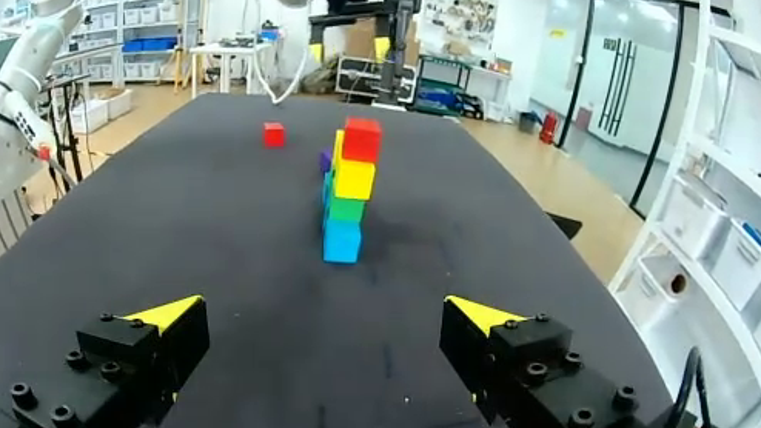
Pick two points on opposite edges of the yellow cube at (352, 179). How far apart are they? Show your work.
Real size ≈ 3.2 cm
Opposite edges: (334, 177), (371, 183)
Apparent size = √((371 − 334)² + (183 − 177)²) = 37 px
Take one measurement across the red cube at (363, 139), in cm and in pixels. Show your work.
Real size ≈ 3.1 cm
Opposite edges: (344, 137), (381, 142)
Apparent size = √((381 − 344)² + (142 − 137)²) = 37 px
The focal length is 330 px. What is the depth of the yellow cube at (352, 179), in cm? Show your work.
Depth = focal length × real size ÷ apparent size = 330 × 3.2 ÷ 37 = 28.5 cm
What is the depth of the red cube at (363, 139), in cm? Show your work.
Depth = focal length × real size ÷ apparent size = 330 × 3.1 ÷ 37 = 27.6 cm
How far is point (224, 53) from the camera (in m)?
2.080
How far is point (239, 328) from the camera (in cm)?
21.4
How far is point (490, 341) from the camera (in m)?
0.069
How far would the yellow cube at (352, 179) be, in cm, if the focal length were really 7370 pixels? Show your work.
Depth = focal length × real size ÷ apparent size = 7370 × 3.2 ÷ 37 = 637.4 cm
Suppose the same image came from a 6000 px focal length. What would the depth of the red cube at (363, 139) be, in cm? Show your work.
Depth = focal length × real size ÷ apparent size = 6000 × 3.1 ÷ 37 = 502.7 cm
